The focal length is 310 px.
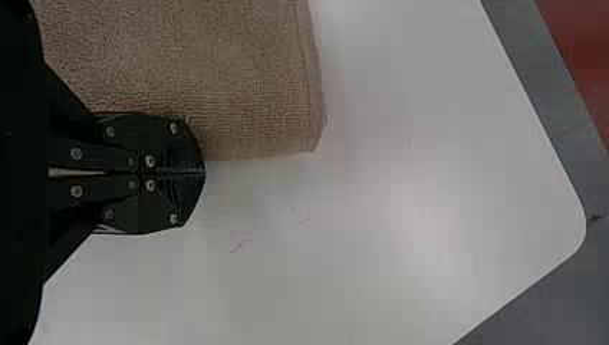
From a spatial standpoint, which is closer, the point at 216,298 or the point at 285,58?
the point at 216,298

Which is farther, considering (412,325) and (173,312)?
(412,325)

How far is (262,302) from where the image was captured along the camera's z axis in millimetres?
210

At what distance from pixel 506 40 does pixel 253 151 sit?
5.804 feet

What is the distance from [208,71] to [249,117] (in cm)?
4.0

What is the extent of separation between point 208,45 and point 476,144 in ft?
0.801

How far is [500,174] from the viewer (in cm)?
29.0

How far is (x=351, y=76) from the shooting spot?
263 mm

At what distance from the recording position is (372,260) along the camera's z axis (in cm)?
23.8

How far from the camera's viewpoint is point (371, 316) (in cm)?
22.9

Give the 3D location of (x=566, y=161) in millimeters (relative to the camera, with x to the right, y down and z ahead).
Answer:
(1233, -45, 1479)

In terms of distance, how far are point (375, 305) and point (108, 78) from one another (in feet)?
0.781

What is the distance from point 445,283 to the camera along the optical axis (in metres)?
0.252

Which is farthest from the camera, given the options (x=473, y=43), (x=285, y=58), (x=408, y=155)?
(x=473, y=43)

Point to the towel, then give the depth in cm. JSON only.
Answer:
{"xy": [194, 71], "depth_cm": 20.1}

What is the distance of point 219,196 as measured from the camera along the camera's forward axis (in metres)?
0.214

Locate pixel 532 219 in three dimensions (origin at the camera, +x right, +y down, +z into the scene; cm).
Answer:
(21.0, 4.5, 29.1)

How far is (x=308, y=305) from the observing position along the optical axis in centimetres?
21.8
